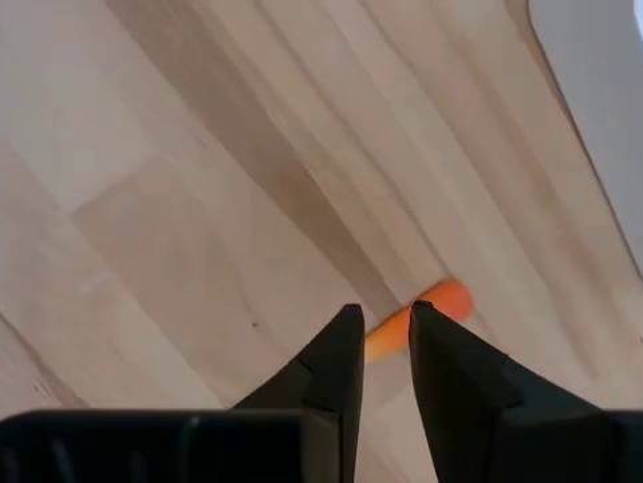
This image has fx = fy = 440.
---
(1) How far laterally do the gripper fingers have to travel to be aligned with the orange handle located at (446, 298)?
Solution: 1.4 inches to the right.
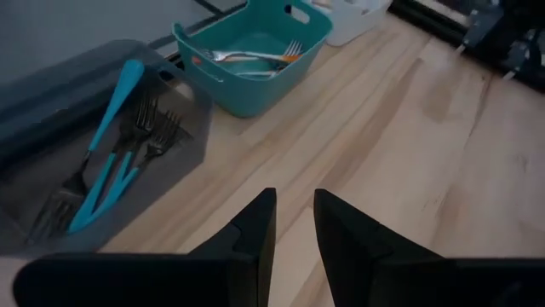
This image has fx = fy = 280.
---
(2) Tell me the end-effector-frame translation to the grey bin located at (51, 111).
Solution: 9.3 inches to the left; 0.2 inches up; 6.9 inches forward.
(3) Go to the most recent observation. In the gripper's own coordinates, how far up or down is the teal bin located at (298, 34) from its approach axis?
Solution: 3.5 inches up.
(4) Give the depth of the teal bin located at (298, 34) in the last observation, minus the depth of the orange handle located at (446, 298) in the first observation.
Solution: 9.1 inches.
